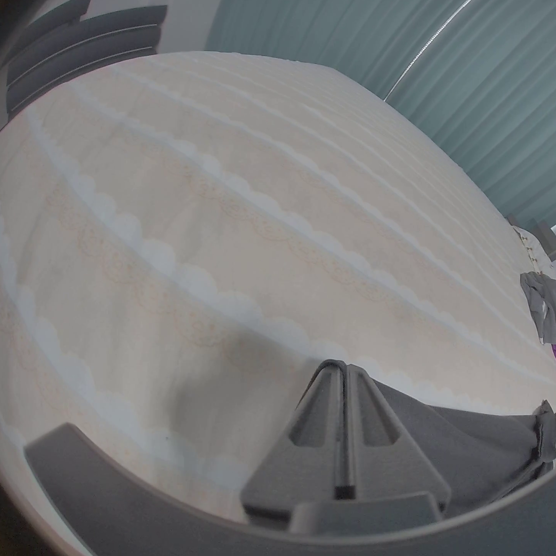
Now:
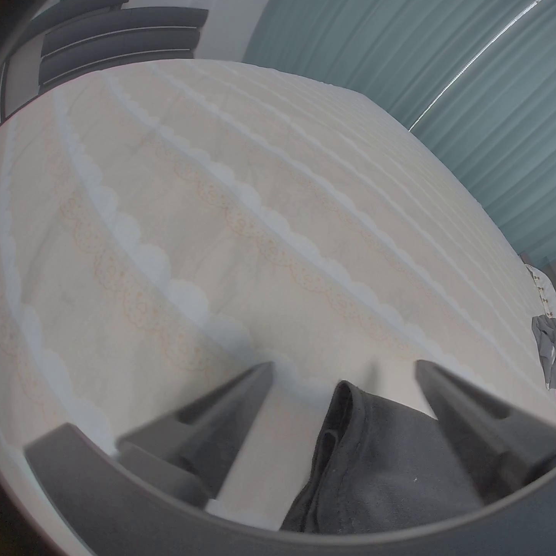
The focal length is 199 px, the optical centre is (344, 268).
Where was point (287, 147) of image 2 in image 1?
[248, 120]
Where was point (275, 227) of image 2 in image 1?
[236, 188]
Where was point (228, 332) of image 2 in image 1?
[193, 278]
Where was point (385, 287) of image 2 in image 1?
[351, 236]
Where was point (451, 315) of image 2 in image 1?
[425, 264]
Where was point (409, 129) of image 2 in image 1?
[383, 98]
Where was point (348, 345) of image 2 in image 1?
[311, 287]
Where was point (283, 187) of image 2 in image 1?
[244, 154]
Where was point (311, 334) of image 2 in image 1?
[273, 277]
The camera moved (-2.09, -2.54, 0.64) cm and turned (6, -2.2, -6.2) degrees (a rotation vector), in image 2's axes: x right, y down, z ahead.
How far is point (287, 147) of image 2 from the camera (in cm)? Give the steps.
Same point in image 1: (248, 120)
Lens distortion: too large to triangulate
Estimated depth: about 19.5 cm
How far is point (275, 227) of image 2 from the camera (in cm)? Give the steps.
Same point in image 1: (236, 188)
Lens distortion: too large to triangulate
Estimated depth: about 13.6 cm
